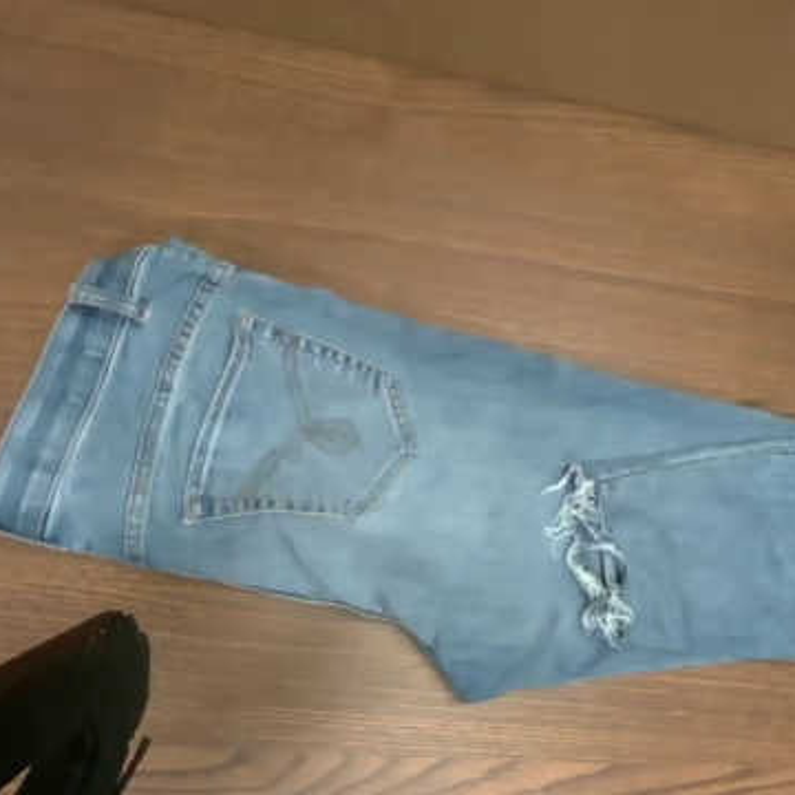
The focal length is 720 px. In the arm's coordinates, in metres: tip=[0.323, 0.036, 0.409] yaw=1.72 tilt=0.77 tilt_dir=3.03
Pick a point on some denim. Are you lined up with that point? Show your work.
Denim: pixel (283, 442)
Spot straight below the gripper: (339, 614)
Error right in the image ≈ -0.046 m
Error up in the image ≈ 0.117 m
Image right, in the arm's axes = (cos(yaw), sin(yaw)) = (cos(1.72), sin(1.72)) = (-0.149, 0.989)
Image up, in the arm's axes = (-sin(yaw), cos(yaw)) = (-0.989, -0.149)
Move = error right × image right + error up × image up = -0.046 × (-0.149, 0.989) + 0.117 × (-0.989, -0.149) = (-0.109, -0.063) m
Target = tip + move = (0.323, 0.036) + (-0.109, -0.063) = (0.214, -0.027) m
Length of the move = √((-0.109)² + (-0.063)²) = 0.126 m
Lined up (within 0.02 m)? 0.126 ≥ 0.02, so no
